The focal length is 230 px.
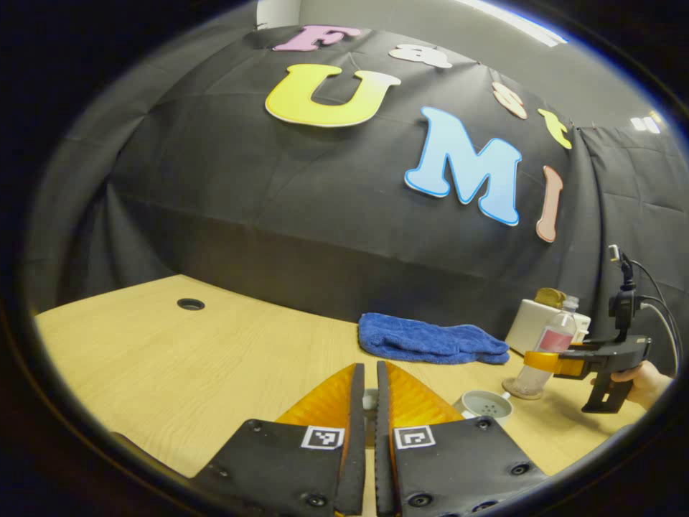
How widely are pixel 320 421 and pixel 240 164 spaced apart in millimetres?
587

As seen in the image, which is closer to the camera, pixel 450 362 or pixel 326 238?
pixel 450 362

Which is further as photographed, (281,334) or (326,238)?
(326,238)

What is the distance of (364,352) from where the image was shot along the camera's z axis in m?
0.386

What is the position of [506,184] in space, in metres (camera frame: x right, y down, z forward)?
(0.480, -0.262, 0.533)

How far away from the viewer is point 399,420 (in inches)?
2.68

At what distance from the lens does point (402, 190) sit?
1.716ft

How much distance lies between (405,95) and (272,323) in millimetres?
781

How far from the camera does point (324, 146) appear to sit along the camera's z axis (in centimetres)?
50.0

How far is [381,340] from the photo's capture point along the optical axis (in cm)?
39.2

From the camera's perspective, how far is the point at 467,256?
54.3cm

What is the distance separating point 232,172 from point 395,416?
59.6 cm

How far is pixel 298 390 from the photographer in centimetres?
23.1

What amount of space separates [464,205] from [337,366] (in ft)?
1.732

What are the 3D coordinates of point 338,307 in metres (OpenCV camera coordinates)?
(-0.016, 0.135, 0.543)

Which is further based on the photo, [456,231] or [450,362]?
[456,231]

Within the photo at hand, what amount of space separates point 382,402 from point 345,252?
451 millimetres

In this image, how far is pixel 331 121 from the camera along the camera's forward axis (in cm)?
47.5

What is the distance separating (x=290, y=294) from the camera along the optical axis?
534mm

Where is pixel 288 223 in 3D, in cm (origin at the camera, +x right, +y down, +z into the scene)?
(-12.8, -9.0, 51.0)

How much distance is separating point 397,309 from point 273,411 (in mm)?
428
